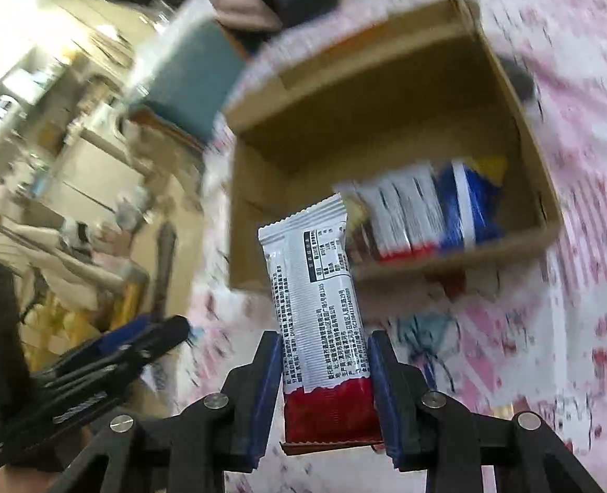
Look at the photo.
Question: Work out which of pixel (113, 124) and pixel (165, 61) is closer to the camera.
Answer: Pixel (165, 61).

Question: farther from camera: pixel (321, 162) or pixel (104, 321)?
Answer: Pixel (104, 321).

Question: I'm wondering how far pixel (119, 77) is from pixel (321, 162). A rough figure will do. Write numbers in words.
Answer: Three hundred six centimetres.

